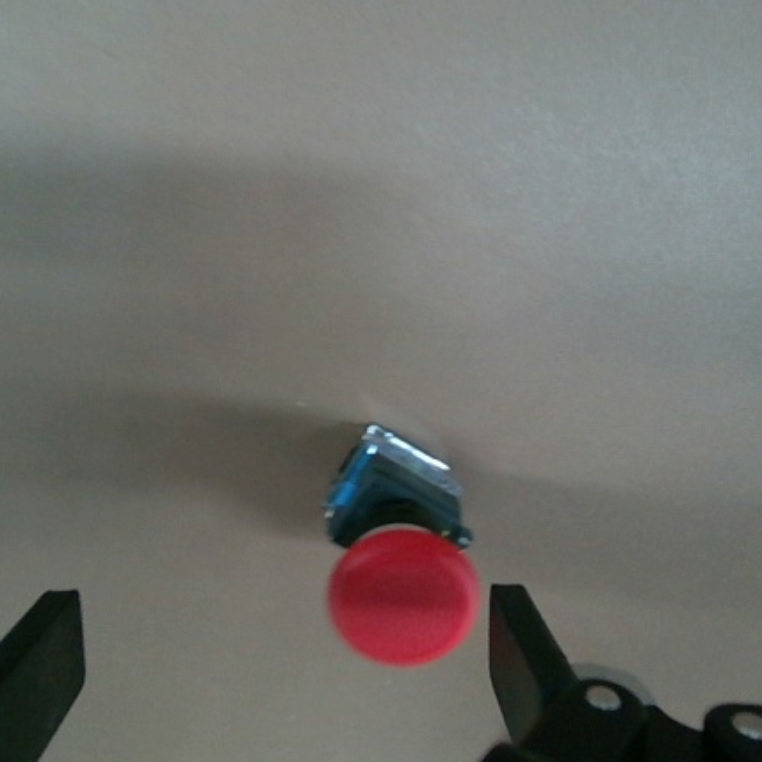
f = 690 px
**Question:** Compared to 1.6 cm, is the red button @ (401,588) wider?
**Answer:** Yep.

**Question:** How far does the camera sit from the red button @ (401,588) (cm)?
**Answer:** Roughly 17.1 cm.

